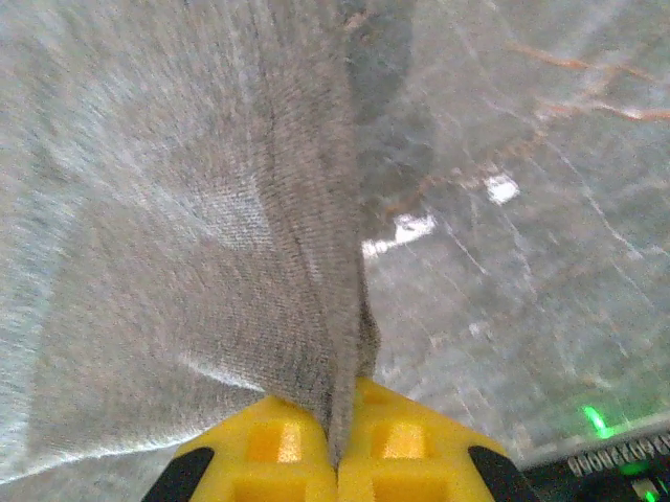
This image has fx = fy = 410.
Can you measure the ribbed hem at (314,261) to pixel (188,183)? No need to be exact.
Roughly 4 cm.

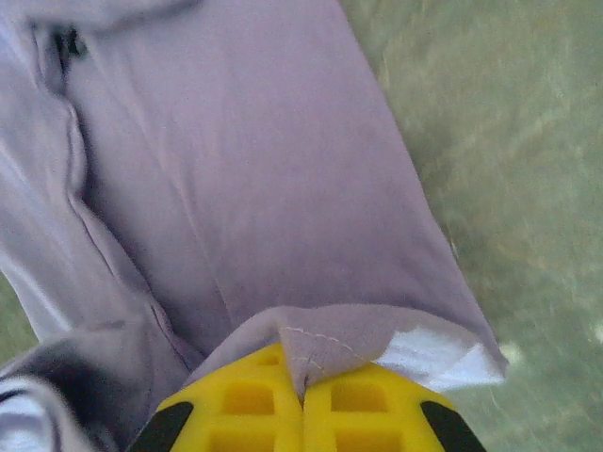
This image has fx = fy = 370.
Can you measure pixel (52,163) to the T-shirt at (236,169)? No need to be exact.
Roughly 11 cm.

